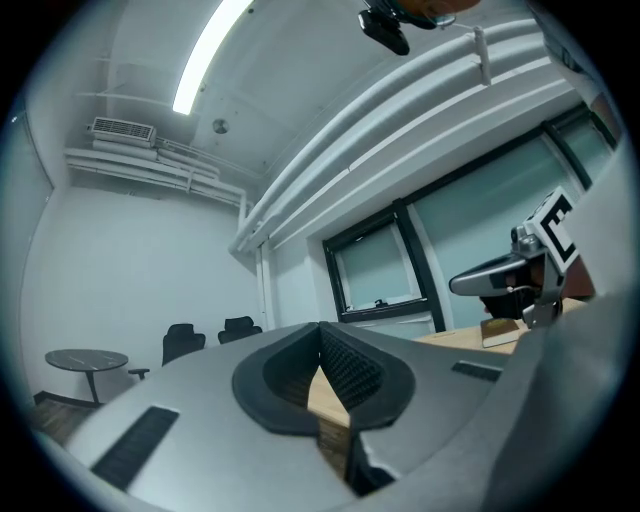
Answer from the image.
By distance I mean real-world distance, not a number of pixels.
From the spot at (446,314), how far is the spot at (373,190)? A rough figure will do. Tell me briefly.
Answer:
Just about 1.1 m.
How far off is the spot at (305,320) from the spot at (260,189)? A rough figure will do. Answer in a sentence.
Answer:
The distance is about 2.2 m.
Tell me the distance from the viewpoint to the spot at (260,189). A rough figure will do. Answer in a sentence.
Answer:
I'd estimate 2.4 m.
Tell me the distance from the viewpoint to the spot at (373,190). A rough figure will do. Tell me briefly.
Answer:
About 1.1 m.
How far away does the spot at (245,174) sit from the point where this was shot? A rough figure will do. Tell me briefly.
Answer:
Around 2.1 m.
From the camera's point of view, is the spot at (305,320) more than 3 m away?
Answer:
No
